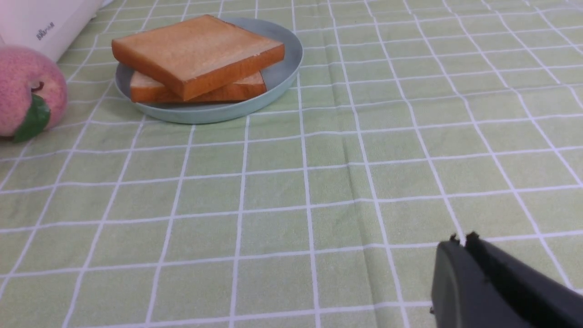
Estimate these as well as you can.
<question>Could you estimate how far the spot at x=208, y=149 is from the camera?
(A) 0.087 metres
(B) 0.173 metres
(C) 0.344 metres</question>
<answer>(C) 0.344 metres</answer>
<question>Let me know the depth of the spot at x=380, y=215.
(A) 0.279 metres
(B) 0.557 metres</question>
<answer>(A) 0.279 metres</answer>
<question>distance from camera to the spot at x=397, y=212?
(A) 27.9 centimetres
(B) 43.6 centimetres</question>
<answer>(A) 27.9 centimetres</answer>
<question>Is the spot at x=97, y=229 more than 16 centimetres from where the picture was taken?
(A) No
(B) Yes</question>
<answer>(B) Yes</answer>
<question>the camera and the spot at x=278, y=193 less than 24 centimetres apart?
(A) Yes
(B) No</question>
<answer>(B) No</answer>
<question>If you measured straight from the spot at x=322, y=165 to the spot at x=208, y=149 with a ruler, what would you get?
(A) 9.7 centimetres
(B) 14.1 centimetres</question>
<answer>(A) 9.7 centimetres</answer>
